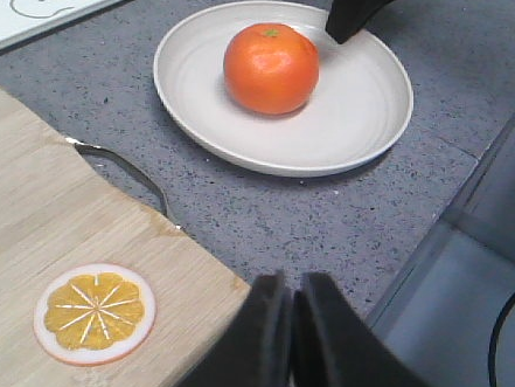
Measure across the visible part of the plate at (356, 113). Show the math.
Actual size ~ 19.4 cm
Edge pixels: (155, 74), (412, 103)
Size in pixels = sqrt((412 - 155)**2 + (103 - 74)**2) = 259 px
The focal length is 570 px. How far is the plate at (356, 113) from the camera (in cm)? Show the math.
Depth = focal length * actual size / size in pixels = 570 * 19.4 / 259 = 42.7 cm
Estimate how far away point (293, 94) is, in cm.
40.4
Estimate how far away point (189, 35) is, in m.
0.460
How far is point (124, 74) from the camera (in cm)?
45.0
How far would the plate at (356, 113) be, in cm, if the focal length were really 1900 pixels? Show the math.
Depth = focal length * actual size / size in pixels = 1900 * 19.4 / 259 = 142.3 cm
